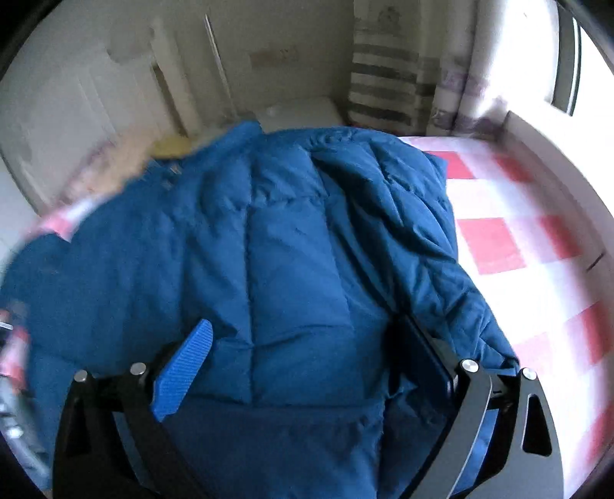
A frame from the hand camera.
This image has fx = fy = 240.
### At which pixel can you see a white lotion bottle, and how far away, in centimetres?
I can't spot any white lotion bottle.

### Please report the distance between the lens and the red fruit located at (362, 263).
I can't tell, because I don't see any red fruit.

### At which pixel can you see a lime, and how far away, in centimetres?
The camera can't see the lime from here.

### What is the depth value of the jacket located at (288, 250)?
13.1 cm.

